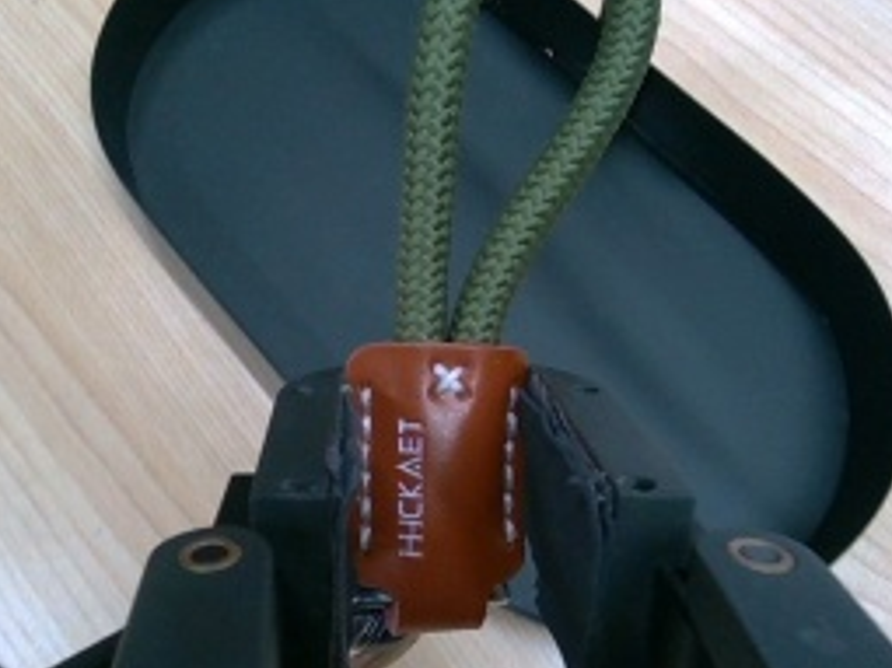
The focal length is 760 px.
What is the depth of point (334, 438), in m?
0.085
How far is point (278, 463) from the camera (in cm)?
8.0
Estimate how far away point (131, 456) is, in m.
0.254
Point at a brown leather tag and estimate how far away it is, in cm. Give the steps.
Location: (439, 515)
Edge pixels: (437, 344), (437, 627)
Span in pixels = 627 - 344 = 283 px
Actual span ~ 3.6 cm
Depth = focal length * actual span / span in pixels = 760 * 3.6 / 283 = 9.7 cm
